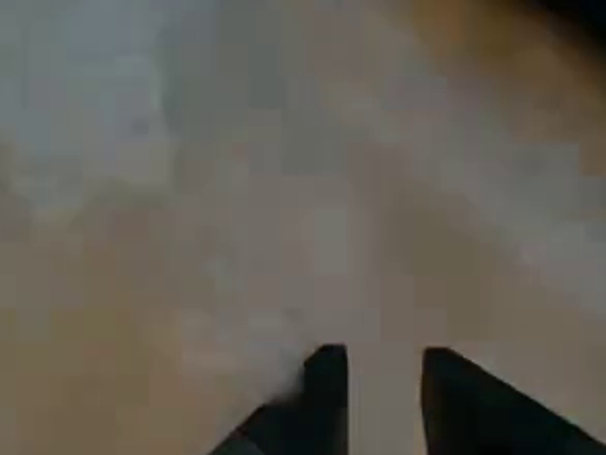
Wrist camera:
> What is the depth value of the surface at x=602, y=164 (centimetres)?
31.9 cm
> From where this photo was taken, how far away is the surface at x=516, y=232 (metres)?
0.255 m
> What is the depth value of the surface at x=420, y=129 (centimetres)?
26.8 cm
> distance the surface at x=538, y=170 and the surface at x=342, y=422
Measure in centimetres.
23.6 cm
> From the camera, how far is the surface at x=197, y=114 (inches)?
8.6 in
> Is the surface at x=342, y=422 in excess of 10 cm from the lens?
No
